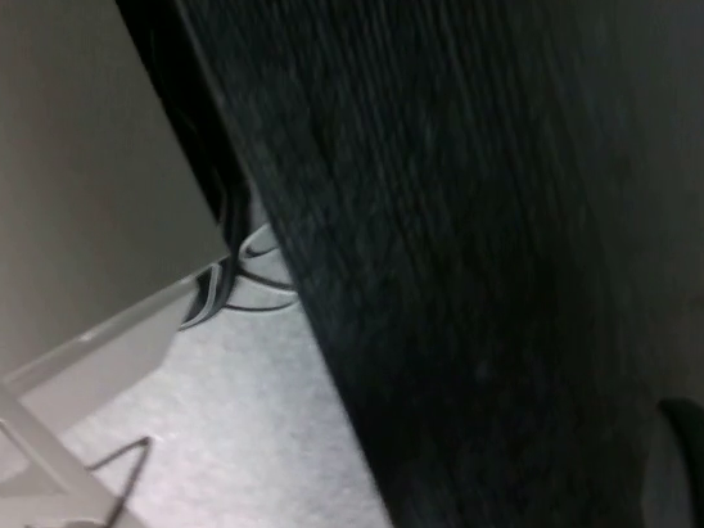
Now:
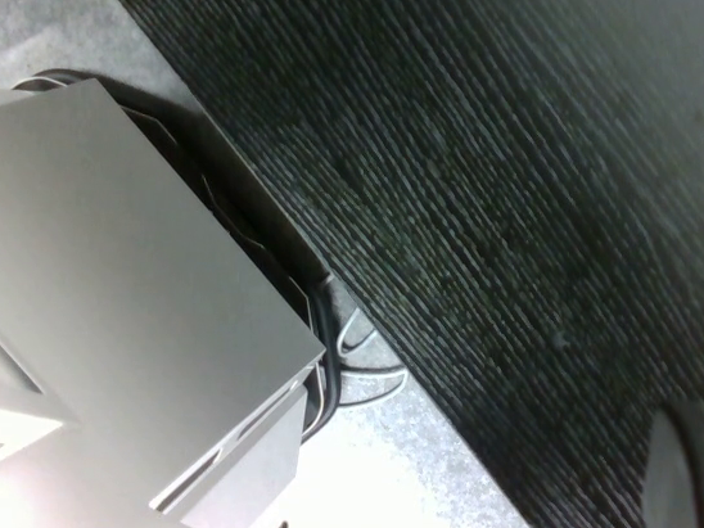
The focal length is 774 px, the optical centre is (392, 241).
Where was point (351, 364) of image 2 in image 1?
[249, 269]
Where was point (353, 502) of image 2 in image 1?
[212, 401]
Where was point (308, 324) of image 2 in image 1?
[219, 222]
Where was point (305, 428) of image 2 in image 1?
[185, 320]
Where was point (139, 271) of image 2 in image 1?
[57, 123]
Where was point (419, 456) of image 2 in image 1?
[290, 377]
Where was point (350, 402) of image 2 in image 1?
[237, 306]
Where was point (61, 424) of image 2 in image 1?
out of view
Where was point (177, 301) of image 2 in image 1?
[90, 166]
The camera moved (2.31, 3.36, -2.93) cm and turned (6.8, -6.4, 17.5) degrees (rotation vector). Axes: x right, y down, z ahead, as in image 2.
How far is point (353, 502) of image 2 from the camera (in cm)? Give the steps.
In image 1: (212, 401)
Lens distortion: small
Without the rotation = (212, 401) rotated by (-6.8, 6.4, -17.5) degrees = (366, 530)
Shift in y = 530 - 502 = 28 px
Pixels from centre = 530 - 241 = 289 px
Depth = (focal length · move down - pixels from centre · move ahead) / shift = (774 · 3.36 - 289 · (-2.93)) / 28 = (2600.64 - (-846.77)) / 28 = 3447.41 / 28 = 123.1 cm
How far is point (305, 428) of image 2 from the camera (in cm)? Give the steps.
In image 1: (185, 320)
Lens distortion: small
Without the rotation = (185, 320) rotated by (-6.8, 6.4, -17.5) degrees = (317, 457)
Shift in y = 457 - 428 = 29 px
Pixels from centre = 457 - 241 = 216 px
Depth = (focal length · move down - pixels from centre · move ahead) / shift = (774 · 3.36 - 216 · (-2.93)) / 29 = (2600.64 - (-632.88)) / 29 = 3233.52 / 29 = 111.5 cm
